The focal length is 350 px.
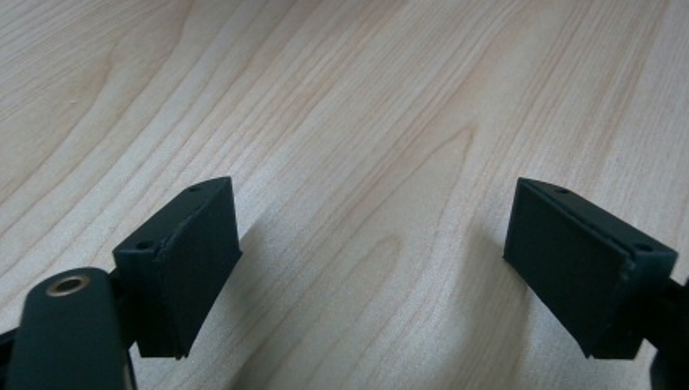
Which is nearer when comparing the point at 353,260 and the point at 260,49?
the point at 353,260

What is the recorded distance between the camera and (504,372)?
0.090 m

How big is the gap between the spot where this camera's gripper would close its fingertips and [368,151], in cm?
2.2

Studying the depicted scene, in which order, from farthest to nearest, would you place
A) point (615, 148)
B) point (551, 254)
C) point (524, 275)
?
1. point (615, 148)
2. point (524, 275)
3. point (551, 254)

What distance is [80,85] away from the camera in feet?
0.425

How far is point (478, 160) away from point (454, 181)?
0.012m

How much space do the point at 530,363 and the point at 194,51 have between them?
153 millimetres

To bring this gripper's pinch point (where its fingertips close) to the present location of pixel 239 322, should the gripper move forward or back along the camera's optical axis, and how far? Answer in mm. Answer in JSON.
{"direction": "back", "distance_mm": 19}

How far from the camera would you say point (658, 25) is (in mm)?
146

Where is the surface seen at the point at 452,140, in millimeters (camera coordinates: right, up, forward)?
(37, 19, 120)

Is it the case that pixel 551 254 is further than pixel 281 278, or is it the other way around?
pixel 281 278

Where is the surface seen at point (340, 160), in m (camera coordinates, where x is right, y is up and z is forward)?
(-0.001, 0.012, 0.116)

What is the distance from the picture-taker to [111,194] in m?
0.111

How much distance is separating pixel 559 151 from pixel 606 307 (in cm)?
7.5

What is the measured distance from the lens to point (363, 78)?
5.18 inches

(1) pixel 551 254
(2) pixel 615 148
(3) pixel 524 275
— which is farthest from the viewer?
(2) pixel 615 148

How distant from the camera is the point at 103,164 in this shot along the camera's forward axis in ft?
0.379

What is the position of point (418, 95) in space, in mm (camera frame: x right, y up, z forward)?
(27, 37, 129)

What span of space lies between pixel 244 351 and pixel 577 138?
0.412ft

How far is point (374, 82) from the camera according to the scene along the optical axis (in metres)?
0.131

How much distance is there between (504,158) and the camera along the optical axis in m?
0.117

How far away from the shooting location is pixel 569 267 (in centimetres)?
6.6

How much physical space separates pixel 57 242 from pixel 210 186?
0.059m

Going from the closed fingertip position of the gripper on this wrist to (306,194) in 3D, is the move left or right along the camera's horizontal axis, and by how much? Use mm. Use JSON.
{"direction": "left", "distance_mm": 22}

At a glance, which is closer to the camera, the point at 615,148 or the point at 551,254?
the point at 551,254

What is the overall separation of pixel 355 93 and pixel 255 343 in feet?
0.291

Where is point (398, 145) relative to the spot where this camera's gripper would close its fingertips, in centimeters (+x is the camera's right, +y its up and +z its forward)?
(0.9, 2.4, 0.6)
